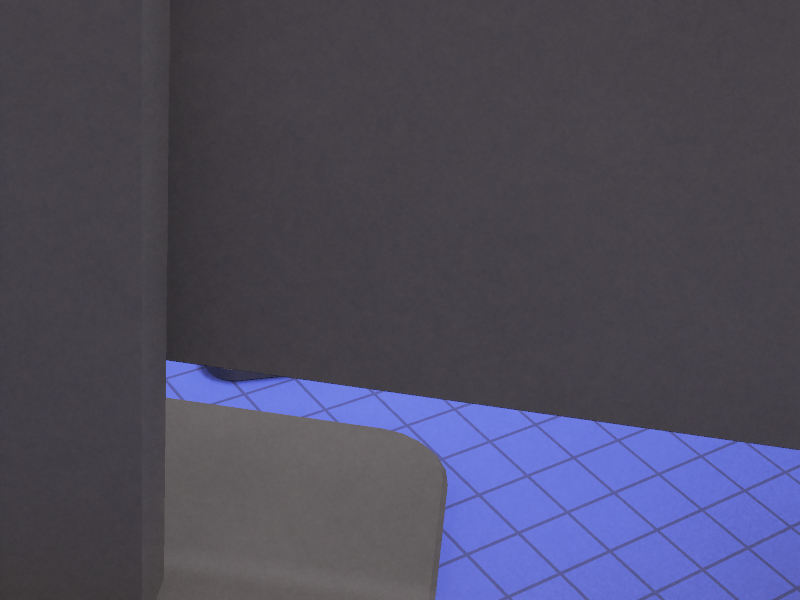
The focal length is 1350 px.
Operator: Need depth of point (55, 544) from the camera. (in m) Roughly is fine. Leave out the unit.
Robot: 0.37
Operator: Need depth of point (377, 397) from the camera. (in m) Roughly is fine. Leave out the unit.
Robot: 0.51
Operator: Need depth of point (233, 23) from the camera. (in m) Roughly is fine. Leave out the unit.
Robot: 0.31
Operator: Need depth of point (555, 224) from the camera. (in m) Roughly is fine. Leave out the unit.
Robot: 0.33
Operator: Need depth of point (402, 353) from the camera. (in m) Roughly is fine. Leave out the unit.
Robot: 0.36
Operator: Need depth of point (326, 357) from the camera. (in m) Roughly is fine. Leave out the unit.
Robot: 0.36
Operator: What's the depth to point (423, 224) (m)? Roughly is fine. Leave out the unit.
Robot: 0.34
